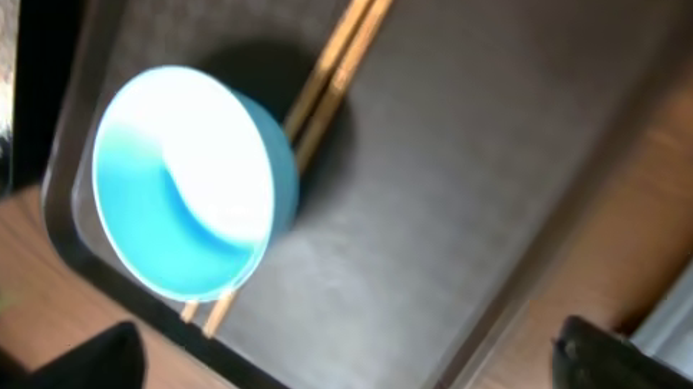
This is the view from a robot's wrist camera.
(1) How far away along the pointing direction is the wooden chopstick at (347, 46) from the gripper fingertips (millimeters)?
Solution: About 186 millimeters, forward only.
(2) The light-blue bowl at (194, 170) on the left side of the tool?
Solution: Yes.
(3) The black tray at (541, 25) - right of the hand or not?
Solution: Yes.
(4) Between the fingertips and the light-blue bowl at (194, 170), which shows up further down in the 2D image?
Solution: In the 2D image, the fingertips appear further down.
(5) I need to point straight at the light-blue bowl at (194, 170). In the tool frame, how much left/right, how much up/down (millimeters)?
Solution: The alignment correction needed for the light-blue bowl at (194, 170) in gripper coordinates is 92 millimeters left and 38 millimeters down.
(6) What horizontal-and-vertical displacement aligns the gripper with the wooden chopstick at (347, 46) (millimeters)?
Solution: The move is 2 millimeters right and 37 millimeters up.
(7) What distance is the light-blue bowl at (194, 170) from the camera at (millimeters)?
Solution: 289 millimeters or so.
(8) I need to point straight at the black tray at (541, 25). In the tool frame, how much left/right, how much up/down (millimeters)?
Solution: To center the black tray at (541, 25) on the tool axis, the gripper moves 94 millimeters right and 51 millimeters up.
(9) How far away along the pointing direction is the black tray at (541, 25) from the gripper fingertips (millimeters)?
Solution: That'd be 161 millimeters.
